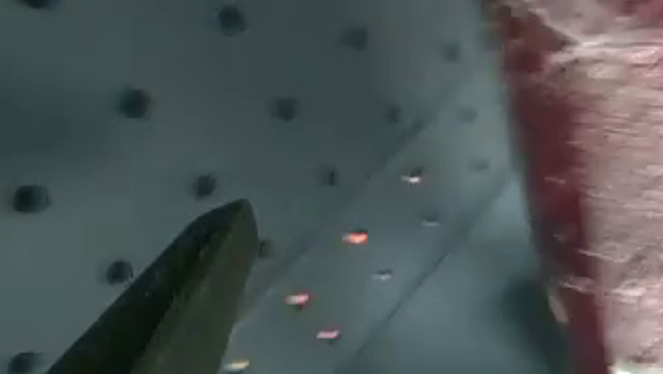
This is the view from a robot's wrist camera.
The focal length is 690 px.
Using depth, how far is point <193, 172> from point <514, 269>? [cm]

about 11.0 cm

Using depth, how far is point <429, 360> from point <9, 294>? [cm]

about 11.4 cm

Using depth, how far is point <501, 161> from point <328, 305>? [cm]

about 7.8 cm

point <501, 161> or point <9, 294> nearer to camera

point <9, 294>

